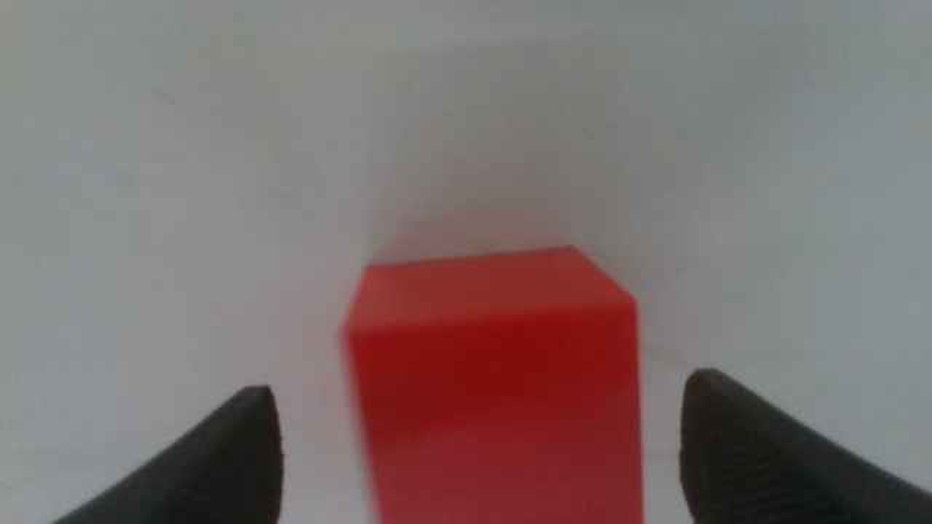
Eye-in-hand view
> Is the red cube at (495, 386) less than 2 cm from where the fingers end? True or false?
True.
